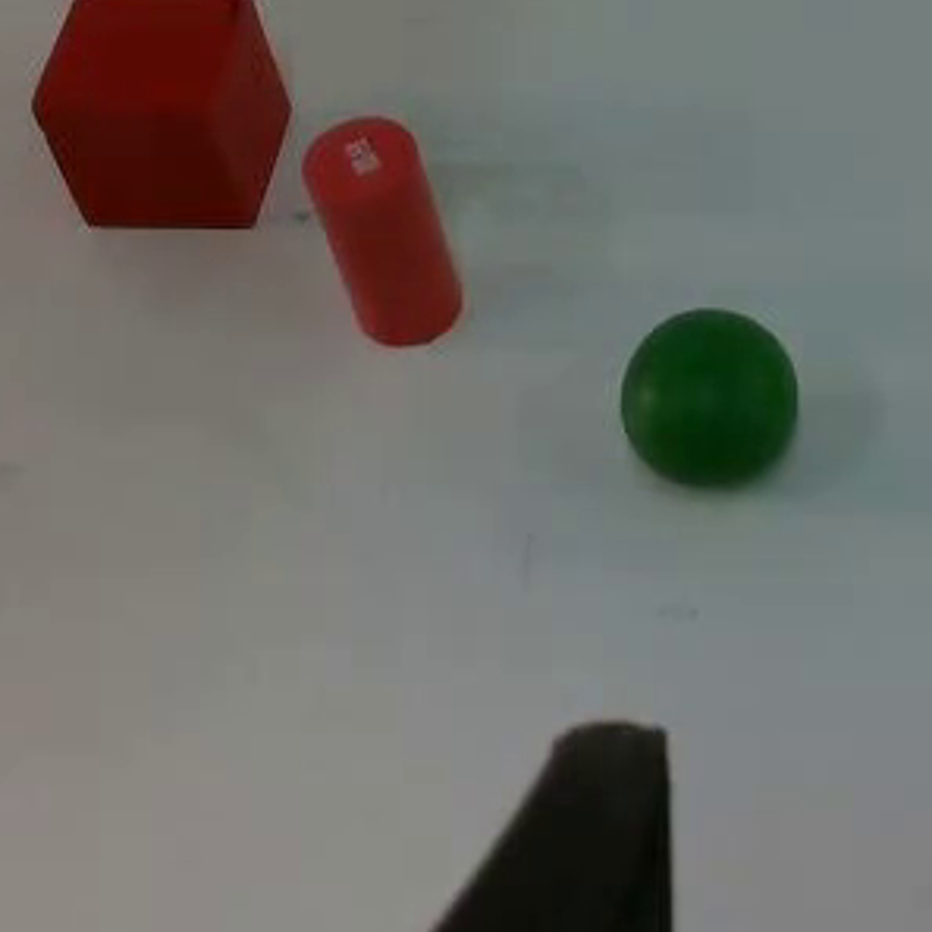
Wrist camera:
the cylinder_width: 2.7 cm
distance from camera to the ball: 45.3 cm
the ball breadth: 4.3 cm
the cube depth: 50.5 cm
